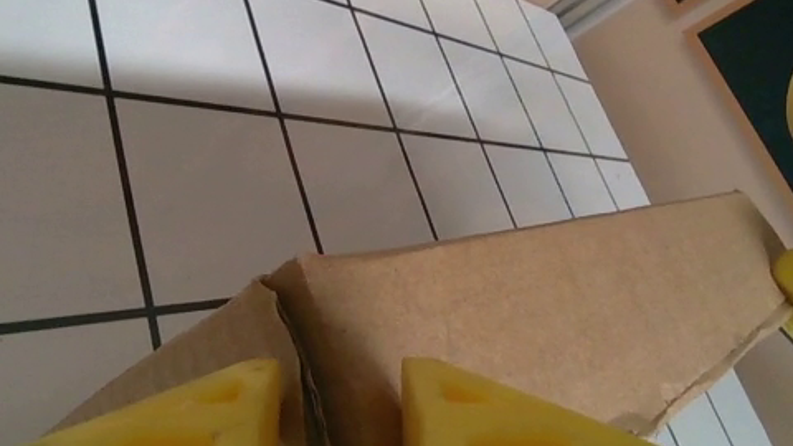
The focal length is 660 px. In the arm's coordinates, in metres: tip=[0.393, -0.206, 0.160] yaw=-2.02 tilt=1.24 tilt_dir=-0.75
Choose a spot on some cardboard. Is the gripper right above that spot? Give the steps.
Cardboard: at (547, 284)
Going straight down, the gripper lands at: (337, 393)
Gap right in the picture ≈ 0.062 m
Gap up in the picture ≈ 0.038 m
Picture right, in the arm's axes = (cos(yaw), sin(yaw)) = (cos(-2.02), sin(-2.02)) = (-0.434, -0.901)
Picture up, in the arm's axes = (-sin(yaw), cos(yaw)) = (0.901, -0.434)
Move = gap right × picture right + gap up × picture up = 0.062 × (-0.434, -0.901) + 0.038 × (0.901, -0.434) = (0.007, -0.072) m
Target = tip + move = (0.393, -0.206) + (0.007, -0.072) = (0.400, -0.278) m
Distance to move = √(0.007² + (-0.072)²) = 0.072 m
Lined up (within 0.02 m)? 0.072 ≥ 0.02, so no
